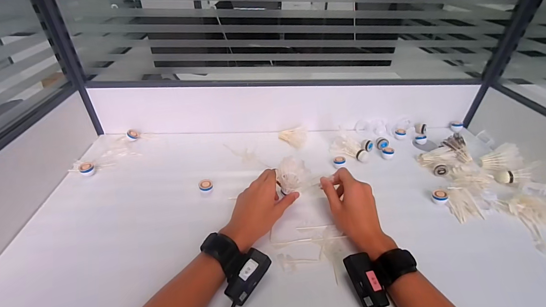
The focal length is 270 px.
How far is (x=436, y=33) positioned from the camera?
2.684ft

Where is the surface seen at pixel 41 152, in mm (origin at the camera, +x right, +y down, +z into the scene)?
(-449, -2, 516)

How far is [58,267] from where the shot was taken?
1.565ft

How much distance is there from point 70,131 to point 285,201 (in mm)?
508

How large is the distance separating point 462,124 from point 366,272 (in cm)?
60.5

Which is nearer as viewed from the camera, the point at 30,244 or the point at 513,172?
the point at 30,244

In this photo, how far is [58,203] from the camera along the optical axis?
50.8 centimetres

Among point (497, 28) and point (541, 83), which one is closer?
point (541, 83)

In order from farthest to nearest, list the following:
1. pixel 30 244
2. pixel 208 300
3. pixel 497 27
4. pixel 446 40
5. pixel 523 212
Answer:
1. pixel 446 40
2. pixel 497 27
3. pixel 523 212
4. pixel 30 244
5. pixel 208 300

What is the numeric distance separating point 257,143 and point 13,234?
47.9 cm

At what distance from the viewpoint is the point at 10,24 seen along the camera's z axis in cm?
98.1

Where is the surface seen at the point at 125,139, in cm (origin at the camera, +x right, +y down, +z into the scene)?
(-36.7, -3.6, 66.1)

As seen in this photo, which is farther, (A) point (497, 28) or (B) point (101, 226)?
(A) point (497, 28)

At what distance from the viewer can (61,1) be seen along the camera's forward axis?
0.605m

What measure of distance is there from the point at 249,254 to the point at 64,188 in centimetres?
42.0

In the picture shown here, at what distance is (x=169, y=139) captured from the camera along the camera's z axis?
69.1 cm

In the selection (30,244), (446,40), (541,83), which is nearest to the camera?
(30,244)

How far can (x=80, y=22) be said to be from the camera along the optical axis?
0.651 metres

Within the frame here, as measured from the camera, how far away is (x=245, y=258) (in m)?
0.370

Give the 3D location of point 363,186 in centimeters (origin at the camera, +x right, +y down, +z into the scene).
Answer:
(14.5, 5.4, 42.9)

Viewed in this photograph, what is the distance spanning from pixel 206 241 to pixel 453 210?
455 mm

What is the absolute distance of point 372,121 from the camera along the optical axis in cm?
72.6

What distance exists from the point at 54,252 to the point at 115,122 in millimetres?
337
